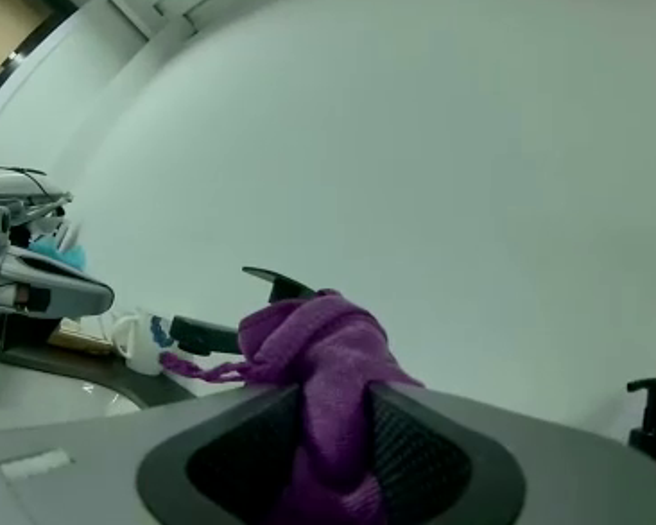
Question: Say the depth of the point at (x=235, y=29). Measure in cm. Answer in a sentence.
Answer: The point at (x=235, y=29) is at a depth of 110.5 cm.

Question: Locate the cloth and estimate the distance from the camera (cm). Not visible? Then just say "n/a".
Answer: (x=321, y=362), 10.4 cm

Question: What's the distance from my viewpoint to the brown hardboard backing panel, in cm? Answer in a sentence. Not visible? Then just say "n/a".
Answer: n/a

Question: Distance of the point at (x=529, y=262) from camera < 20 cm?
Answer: No.

